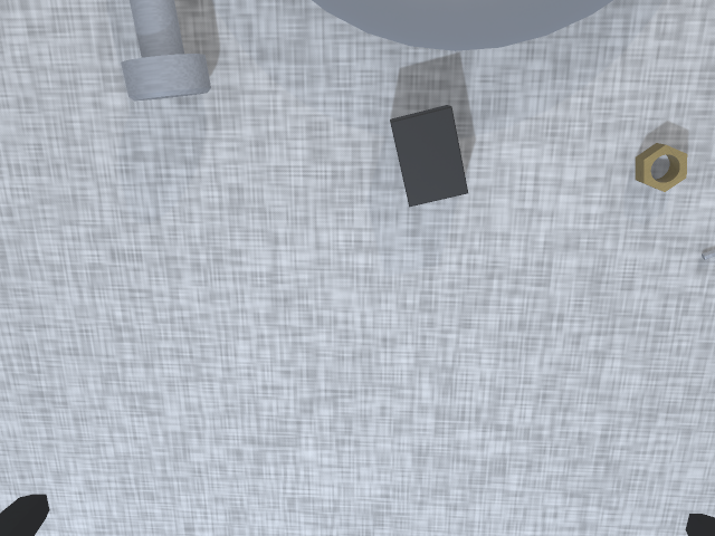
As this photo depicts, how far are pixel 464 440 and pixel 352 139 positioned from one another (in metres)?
0.151

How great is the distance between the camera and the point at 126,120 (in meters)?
0.232

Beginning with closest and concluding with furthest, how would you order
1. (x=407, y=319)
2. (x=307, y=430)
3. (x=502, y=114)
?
1. (x=502, y=114)
2. (x=407, y=319)
3. (x=307, y=430)

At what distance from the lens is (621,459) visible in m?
0.268

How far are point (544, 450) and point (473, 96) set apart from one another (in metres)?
0.168

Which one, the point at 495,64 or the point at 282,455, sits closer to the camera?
the point at 495,64

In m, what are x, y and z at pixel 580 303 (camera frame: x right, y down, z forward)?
(0.097, 0.015, 0.245)

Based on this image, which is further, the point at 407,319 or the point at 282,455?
the point at 282,455

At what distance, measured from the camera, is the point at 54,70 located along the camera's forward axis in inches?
8.96

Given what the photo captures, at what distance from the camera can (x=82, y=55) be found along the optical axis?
0.738 ft

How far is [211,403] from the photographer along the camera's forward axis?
271mm

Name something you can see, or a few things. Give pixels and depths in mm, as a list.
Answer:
- bolt (162, 56): 195 mm
- block (429, 155): 210 mm
- nut (673, 172): 221 mm

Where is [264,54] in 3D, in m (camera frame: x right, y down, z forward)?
(-0.037, -0.084, 0.221)

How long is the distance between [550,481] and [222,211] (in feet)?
0.663

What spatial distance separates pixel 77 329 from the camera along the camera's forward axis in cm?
26.3

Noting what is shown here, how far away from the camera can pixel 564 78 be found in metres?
0.217

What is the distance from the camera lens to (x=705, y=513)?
0.899ft

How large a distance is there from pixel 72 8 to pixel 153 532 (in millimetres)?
254
